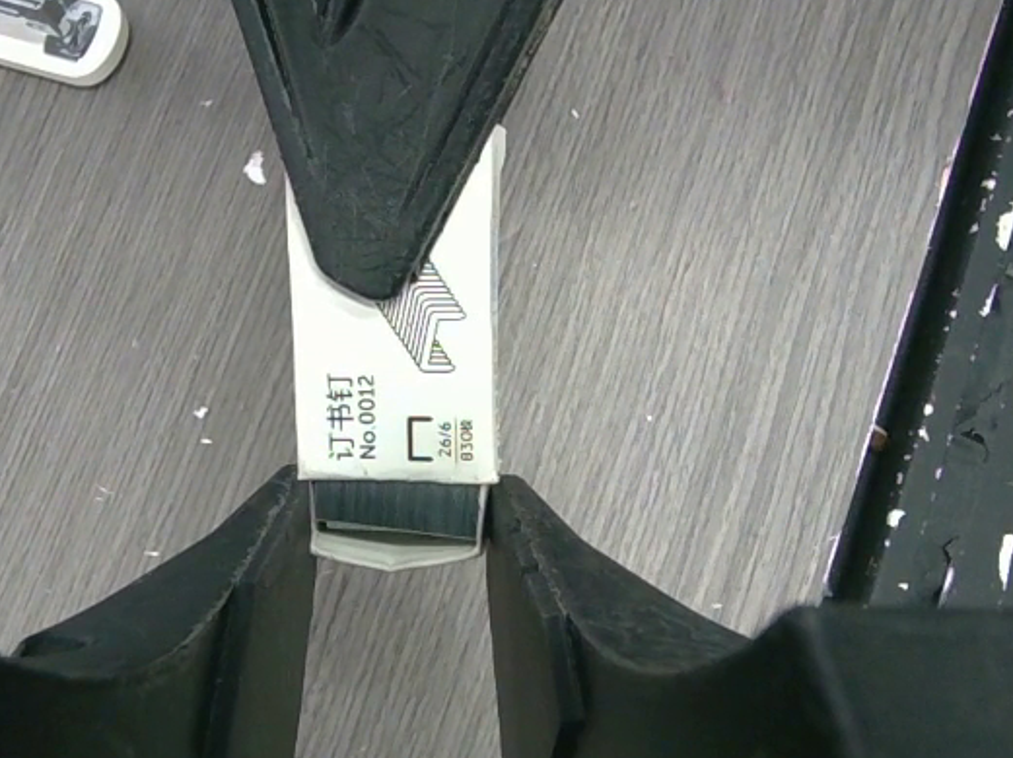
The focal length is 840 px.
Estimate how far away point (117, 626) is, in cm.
7.9
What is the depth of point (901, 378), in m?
0.23
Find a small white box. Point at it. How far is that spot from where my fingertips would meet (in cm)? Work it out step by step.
Where the fingertips would meet: at (397, 489), depth ≈ 14.9 cm
Small white box: at (391, 358), depth ≈ 12.8 cm
Ahead = object depth − fingertip depth = 12.8 − 14.9 = -2.1 cm
Right of the fingertips ≈ -0.1 cm
Down from the fingertips ≈ -2.2 cm
Distance = √(ahead² + right² + down²) = √((-2.1)² + (-0.1)² + (-2.2)²) = 3.0 cm
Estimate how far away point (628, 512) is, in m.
0.23
